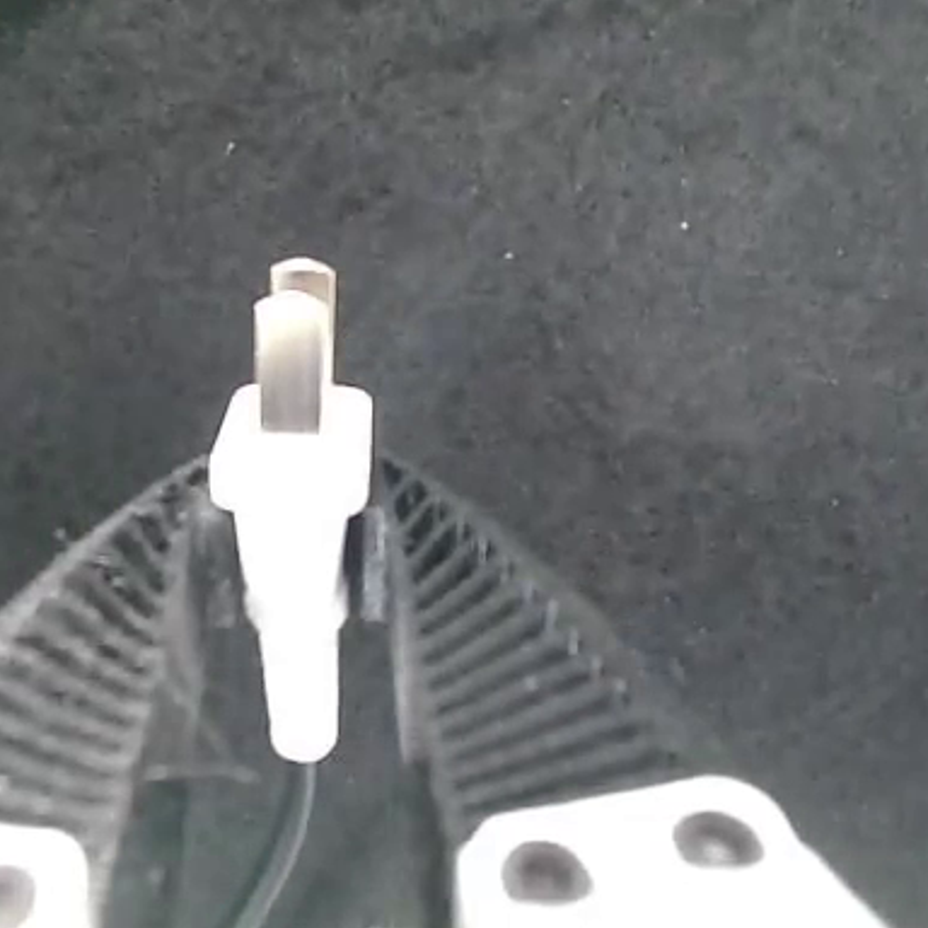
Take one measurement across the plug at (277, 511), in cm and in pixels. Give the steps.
Actual span ~ 1.4 cm
Opposite edges: (225, 511), (361, 511)
Apparent span = 361 - 225 = 136 px
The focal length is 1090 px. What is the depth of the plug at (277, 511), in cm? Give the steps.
Depth = focal length * actual span / apparent span = 1090 * 1.4 / 136 = 11.2 cm
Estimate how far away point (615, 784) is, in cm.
8.3
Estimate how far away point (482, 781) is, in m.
0.08
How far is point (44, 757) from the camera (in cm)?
8.4
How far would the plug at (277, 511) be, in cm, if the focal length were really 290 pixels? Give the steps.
Depth = focal length * actual span / apparent span = 290 * 1.4 / 136 = 3.0 cm
